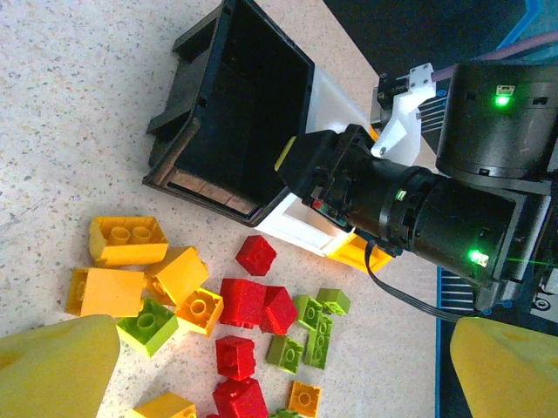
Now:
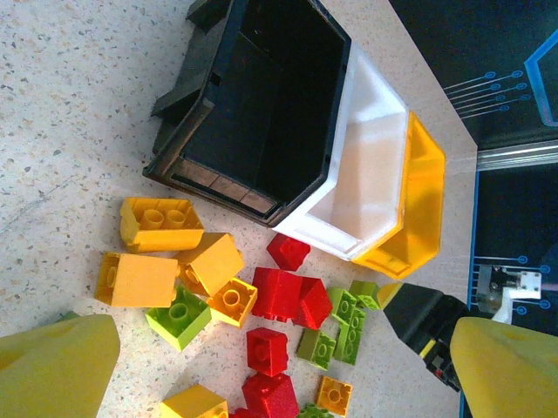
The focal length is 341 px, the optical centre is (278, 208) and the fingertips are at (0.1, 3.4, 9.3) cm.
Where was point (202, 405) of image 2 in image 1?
[172, 409]
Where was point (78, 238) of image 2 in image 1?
[48, 256]
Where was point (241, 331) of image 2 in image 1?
[209, 339]
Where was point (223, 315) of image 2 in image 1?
[191, 324]
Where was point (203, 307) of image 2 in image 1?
[169, 316]
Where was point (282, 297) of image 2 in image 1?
[247, 305]
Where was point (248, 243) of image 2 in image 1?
[215, 254]
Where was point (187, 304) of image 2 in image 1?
[154, 314]
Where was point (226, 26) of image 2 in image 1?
[209, 57]
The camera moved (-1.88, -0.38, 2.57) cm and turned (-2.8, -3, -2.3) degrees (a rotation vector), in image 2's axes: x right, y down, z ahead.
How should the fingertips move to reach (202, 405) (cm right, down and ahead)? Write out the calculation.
In image 1: (172, 409)
Lens distortion: small
Without the rotation = (172, 409) rotated by (2.8, 3, 2.3) degrees = (187, 381)
Disparity in y = 381 - 405 = -24 px
Pixels from centre = 381 - 208 = 173 px
Depth = (focal length × move down - pixels from centre × move ahead) / disparity = (341 × (-0.38) - 173 × 2.57) / (-24) = (-129.58 - 444.61) / (-24) = -574.19 / (-24) = 23.9 cm
Right of the camera ≈ -5.4 cm
Down from the camera ≈ 14.0 cm
From the fingertips = (right, down, depth) - fingertips = (-5.4, 14.0, 23.9) - (0.1, 3.4, 9.3) = (-5.5, 10.6, 14.6) cm
Between the fingers? no
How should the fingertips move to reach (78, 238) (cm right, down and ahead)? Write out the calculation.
In image 1: (48, 256)
Lens distortion: small
Without the rotation = (48, 256) rotated by (2.8, 3, 2.3) degrees = (73, 229)
Disparity in y = 229 - 238 = -9 px, too small to triangulate
Depth ≈ 21.4 cm
Right of the camera ≈ -12.8 cm
Down from the camera ≈ 1.9 cm
From the fingertips = (right, down, depth) - fingertips = (-12.8, 1.9, 21.4) - (0.1, 3.4, 9.3) = (-12.9, -1.5, 12.1) cm
Between the fingers? no
